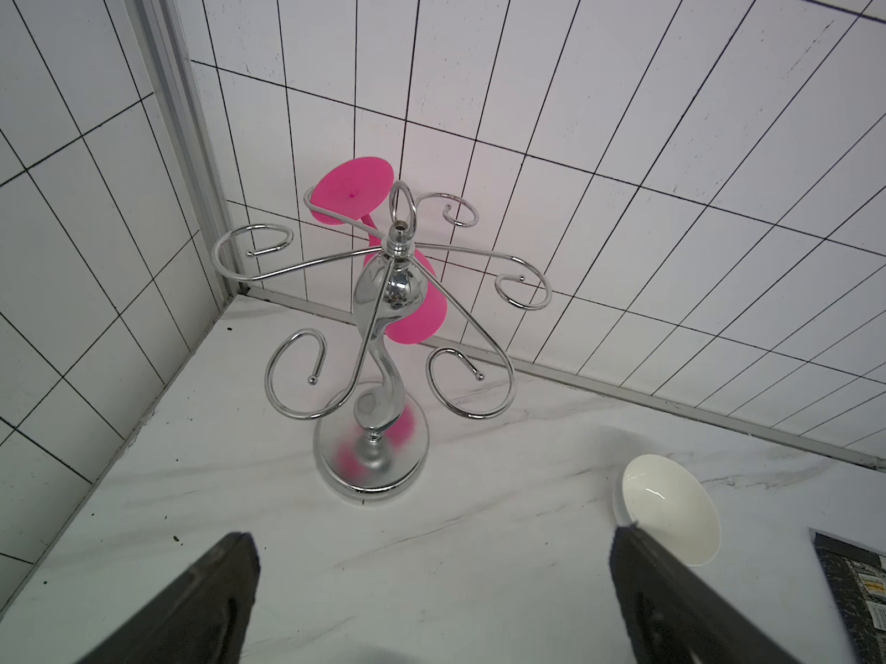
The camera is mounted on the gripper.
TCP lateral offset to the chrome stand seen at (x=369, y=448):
left 2.4 in
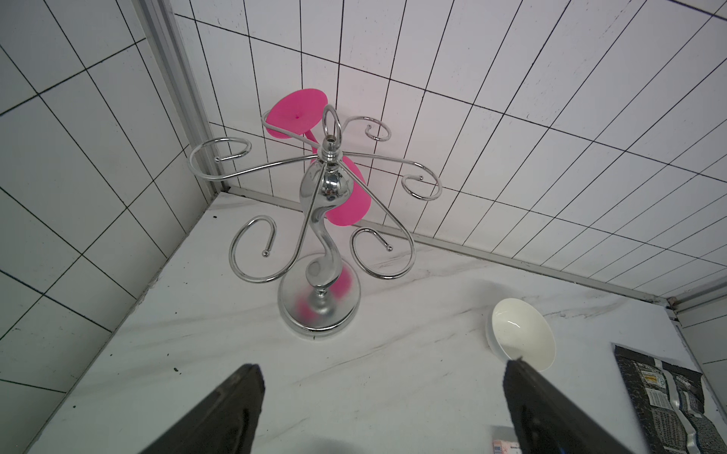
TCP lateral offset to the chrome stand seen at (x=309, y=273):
left 4.0 in
